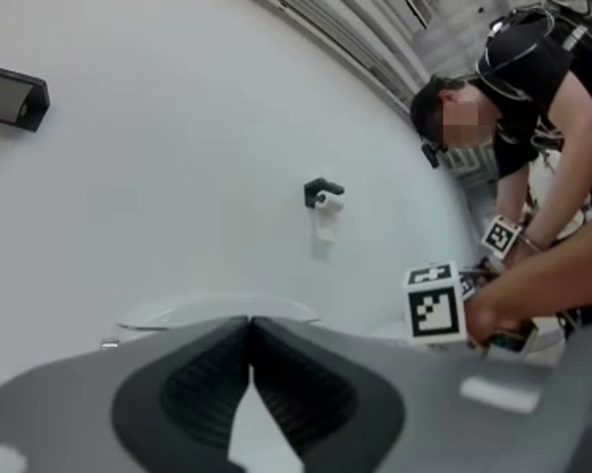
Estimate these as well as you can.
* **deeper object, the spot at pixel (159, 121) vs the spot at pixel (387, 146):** spot at pixel (387, 146)
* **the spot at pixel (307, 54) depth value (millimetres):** 1359
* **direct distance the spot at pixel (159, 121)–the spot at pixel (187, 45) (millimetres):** 436
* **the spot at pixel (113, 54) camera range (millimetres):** 498
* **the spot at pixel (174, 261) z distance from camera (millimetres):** 590
